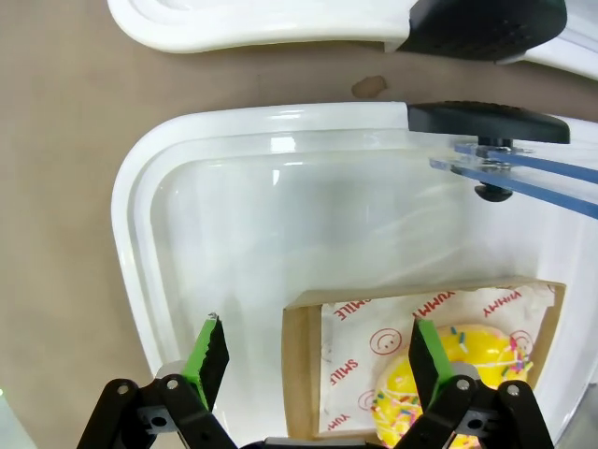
Question: Which of pixel <528, 221> and pixel <38, 282> is at the front, depth-wise?
a) pixel <528, 221>
b) pixel <38, 282>
Answer: a

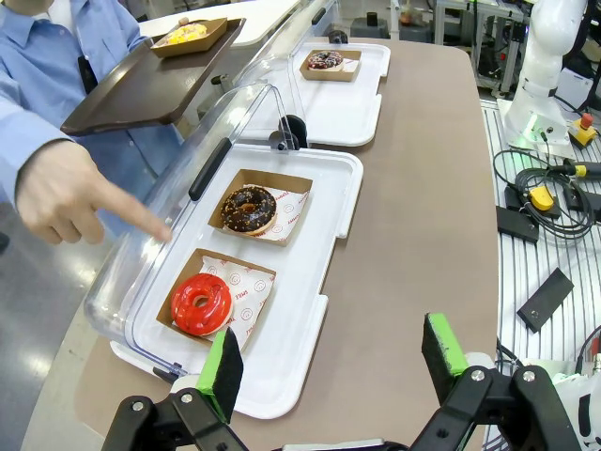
Question: Which of pixel <79, 357> and pixel <315, 83> is at the front, depth-wise?
a) pixel <315, 83>
b) pixel <79, 357>
Answer: a

